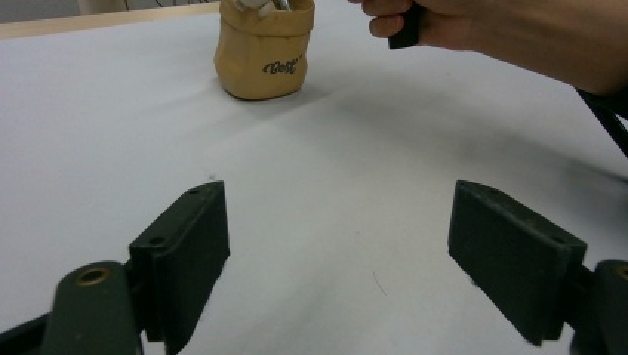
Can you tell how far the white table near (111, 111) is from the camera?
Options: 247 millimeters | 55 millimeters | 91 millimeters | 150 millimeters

247 millimeters

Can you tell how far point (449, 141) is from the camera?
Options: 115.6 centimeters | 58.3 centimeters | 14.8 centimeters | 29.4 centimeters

29.4 centimeters

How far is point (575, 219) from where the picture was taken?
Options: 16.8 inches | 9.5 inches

9.5 inches

